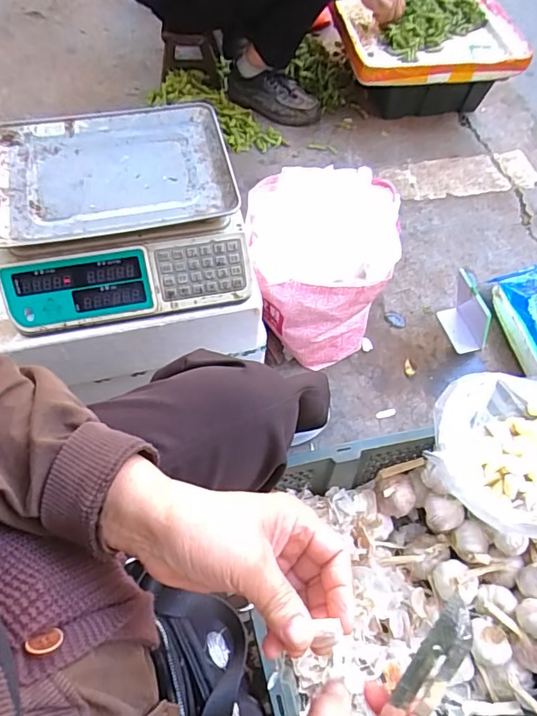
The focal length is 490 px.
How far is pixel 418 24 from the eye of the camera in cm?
133.0

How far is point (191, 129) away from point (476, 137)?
1023 mm

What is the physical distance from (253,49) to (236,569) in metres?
1.333

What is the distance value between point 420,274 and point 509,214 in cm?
33.7

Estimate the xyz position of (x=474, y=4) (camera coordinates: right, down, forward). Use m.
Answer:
(0.596, -1.021, 1.432)

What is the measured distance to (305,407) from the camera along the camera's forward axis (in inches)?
21.72

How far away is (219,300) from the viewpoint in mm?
701

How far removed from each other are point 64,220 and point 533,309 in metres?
0.921

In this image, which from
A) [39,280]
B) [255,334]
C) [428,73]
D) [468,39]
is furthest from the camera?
[468,39]

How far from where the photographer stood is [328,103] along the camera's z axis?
4.631 ft

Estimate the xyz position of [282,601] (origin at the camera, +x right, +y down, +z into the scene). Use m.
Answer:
(0.007, 0.132, 0.261)

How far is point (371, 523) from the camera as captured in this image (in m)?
0.655

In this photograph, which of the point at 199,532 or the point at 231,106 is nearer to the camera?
the point at 199,532

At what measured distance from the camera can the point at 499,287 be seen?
41.25 inches

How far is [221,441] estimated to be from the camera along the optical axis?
16.14 inches

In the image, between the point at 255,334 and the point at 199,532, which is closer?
the point at 199,532

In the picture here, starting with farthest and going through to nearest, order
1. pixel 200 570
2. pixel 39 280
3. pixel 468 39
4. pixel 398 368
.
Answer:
pixel 468 39 > pixel 398 368 > pixel 39 280 > pixel 200 570

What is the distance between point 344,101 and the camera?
143.2cm

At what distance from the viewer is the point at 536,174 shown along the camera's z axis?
4.420 feet

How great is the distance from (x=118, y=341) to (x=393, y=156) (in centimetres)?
100.7

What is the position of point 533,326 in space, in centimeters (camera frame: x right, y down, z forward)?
(54.7, -6.4, 101.3)

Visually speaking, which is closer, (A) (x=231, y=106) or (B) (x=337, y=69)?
(A) (x=231, y=106)

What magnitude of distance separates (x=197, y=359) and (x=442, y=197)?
1061mm
